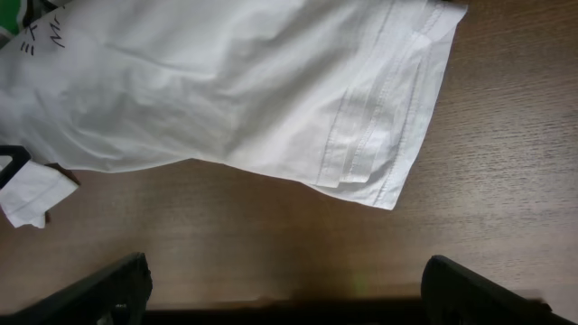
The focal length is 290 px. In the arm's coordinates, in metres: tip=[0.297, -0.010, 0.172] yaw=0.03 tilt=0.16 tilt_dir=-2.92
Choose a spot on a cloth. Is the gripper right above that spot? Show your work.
Cloth: at (282, 88)
Spot straight below the gripper: (321, 109)
Error right in the image ≈ -0.036 m
Error up in the image ≈ 0.017 m
Image right, in the arm's axes = (cos(yaw), sin(yaw)) = (cos(0.03), sin(0.03)) = (1.000, 0.030)
Image up, in the arm's axes = (-sin(yaw), cos(yaw)) = (-0.030, 1.000)
Move = error right · image right + error up · image up = -0.036 · (1.000, 0.030) + 0.017 · (-0.030, 1.000) = (-0.037, 0.016) m
New position = tip + move = (0.297, -0.010) + (-0.037, 0.016) = (0.260, 0.006) m
Distance to move = √((-0.037)² + 0.016²) = 0.040 m
Lined up (within 0.02 m)? 0.040 ≥ 0.02, so no
